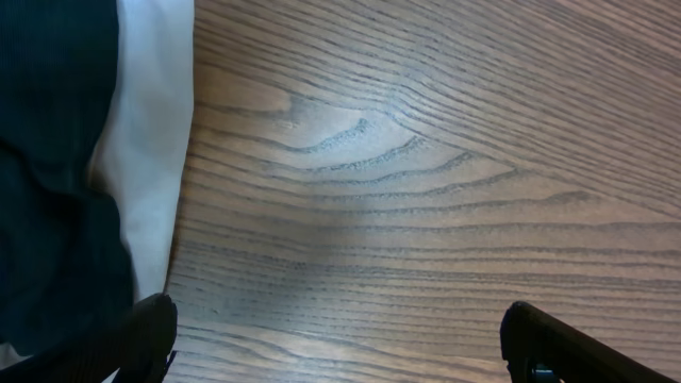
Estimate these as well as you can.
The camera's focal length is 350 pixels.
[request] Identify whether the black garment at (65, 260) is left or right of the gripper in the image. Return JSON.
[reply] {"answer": "left"}
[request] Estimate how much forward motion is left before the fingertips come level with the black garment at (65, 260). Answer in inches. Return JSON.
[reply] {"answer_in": 1.4}
